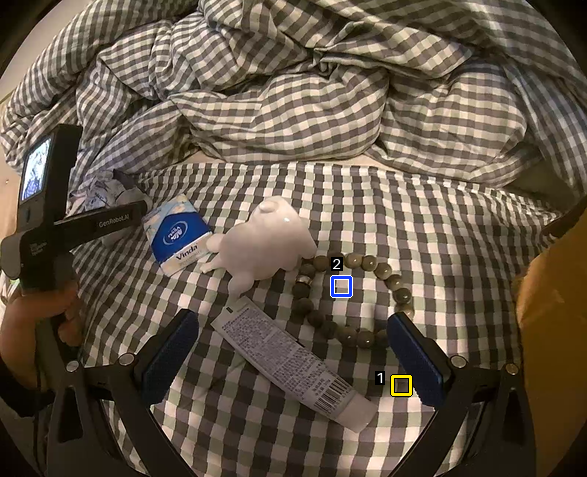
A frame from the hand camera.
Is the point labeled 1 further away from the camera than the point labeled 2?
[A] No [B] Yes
A
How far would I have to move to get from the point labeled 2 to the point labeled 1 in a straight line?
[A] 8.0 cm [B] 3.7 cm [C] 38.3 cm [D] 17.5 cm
A
